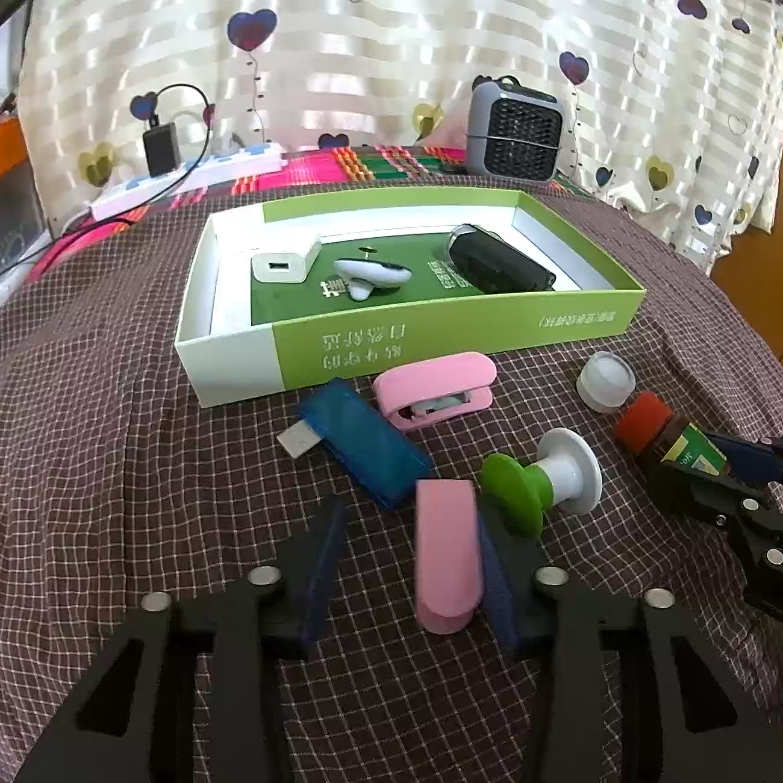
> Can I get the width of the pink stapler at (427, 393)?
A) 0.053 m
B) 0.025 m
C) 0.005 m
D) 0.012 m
B) 0.025 m
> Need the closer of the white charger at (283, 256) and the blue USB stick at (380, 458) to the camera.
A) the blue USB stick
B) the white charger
A) the blue USB stick
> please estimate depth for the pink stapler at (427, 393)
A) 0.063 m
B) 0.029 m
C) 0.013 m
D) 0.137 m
D) 0.137 m
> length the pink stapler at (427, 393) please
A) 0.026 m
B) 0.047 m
B) 0.047 m
